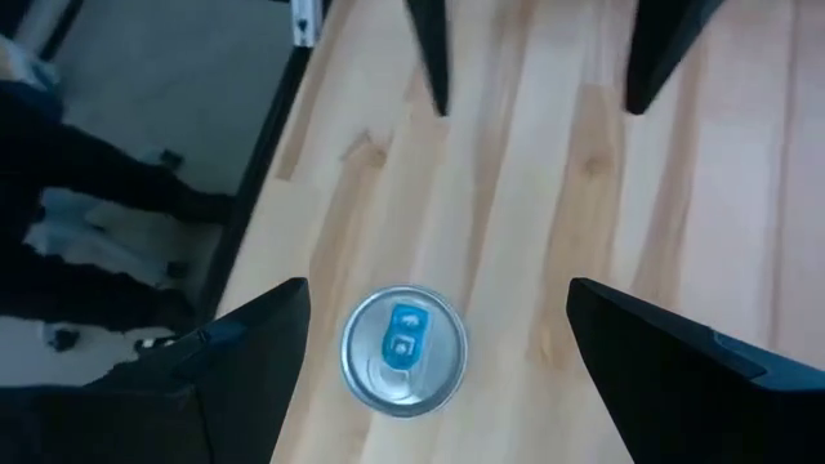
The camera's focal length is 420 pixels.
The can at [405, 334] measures 5.0cm across.
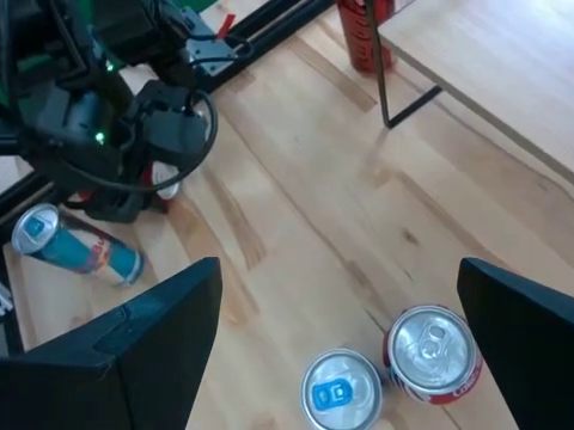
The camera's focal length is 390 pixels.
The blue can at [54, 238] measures 5.0cm across.
